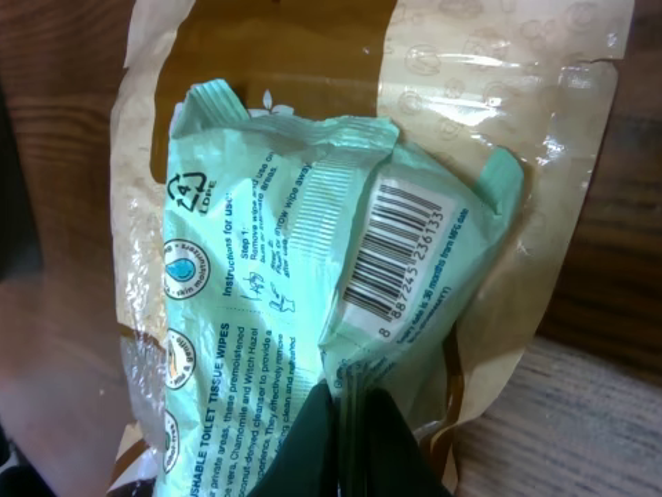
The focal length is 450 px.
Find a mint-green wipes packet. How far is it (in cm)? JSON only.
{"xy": [331, 236], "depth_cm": 8.5}
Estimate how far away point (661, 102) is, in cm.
7.9
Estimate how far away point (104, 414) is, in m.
0.319
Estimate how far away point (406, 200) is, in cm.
8.5
